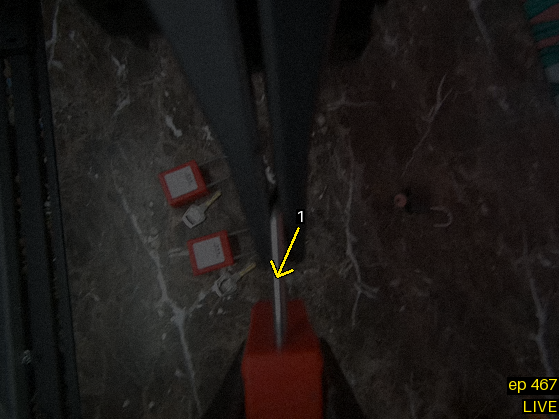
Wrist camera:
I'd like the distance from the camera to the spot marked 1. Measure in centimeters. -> about 6.8 cm
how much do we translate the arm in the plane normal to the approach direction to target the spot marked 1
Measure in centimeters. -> left: 0.0 cm and up: 4.2 cm
